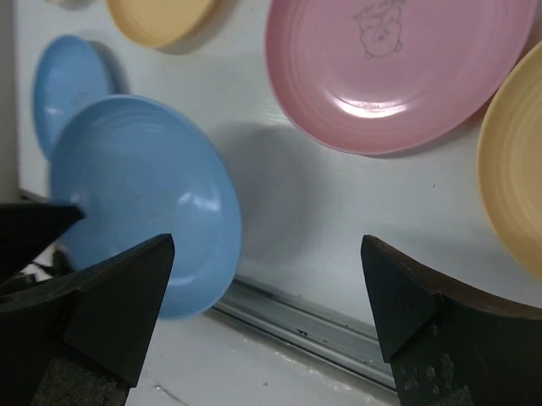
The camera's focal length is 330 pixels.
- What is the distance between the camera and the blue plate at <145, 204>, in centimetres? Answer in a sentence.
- The camera is 30.2cm from the blue plate at <145, 204>.
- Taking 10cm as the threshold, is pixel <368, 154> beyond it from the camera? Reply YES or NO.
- YES
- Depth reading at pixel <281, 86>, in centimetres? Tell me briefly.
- About 31.5cm.
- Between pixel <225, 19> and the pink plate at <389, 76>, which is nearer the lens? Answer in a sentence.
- I'd say the pink plate at <389, 76>.
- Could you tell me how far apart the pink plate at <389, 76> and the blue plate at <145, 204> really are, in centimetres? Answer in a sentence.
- I'd say 24.0cm.
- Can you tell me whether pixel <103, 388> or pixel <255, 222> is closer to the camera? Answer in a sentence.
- Pixel <103, 388> is in front.
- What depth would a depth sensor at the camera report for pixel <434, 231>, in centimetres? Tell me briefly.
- 26.9cm from the camera.
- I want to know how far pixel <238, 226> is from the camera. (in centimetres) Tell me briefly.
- 24.9cm.
